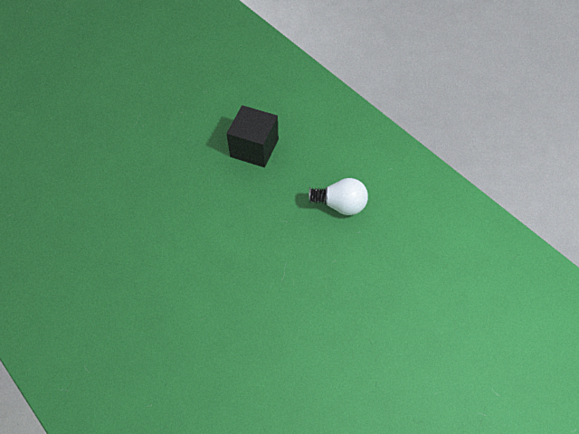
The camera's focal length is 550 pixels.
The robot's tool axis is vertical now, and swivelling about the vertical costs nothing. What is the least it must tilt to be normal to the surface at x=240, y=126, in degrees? 0 degrees
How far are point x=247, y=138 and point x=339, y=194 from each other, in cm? 15.9 centimeters
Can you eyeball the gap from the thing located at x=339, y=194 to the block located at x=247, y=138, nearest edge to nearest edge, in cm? 8.6 centimeters
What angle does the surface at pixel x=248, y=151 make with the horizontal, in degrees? 90 degrees
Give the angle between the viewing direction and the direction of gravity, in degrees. 30 degrees
